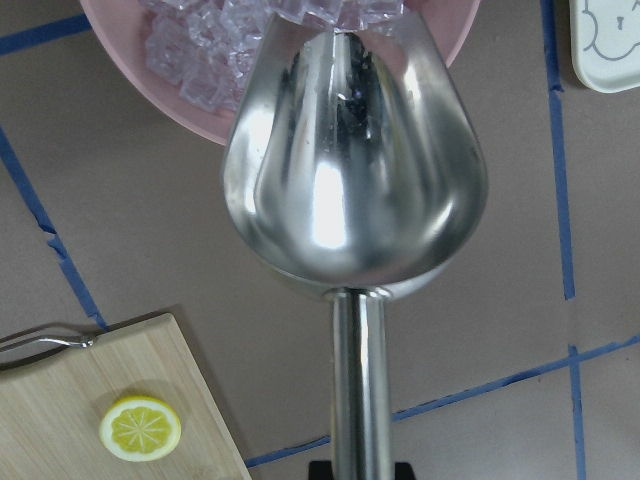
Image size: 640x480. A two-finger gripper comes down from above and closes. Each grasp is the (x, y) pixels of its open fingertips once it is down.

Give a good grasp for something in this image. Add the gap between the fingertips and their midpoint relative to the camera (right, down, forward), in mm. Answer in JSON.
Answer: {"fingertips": [[91, 412], [195, 428]], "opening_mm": 84, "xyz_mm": [-147, 152, 386]}

